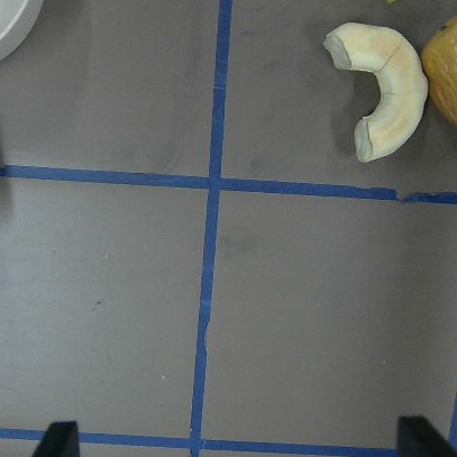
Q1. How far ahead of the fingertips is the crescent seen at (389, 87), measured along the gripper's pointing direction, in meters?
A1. Looks like 0.258 m.

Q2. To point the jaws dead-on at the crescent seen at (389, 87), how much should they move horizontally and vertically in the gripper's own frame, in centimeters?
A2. Move 13.3 cm to the right and 15.3 cm up.

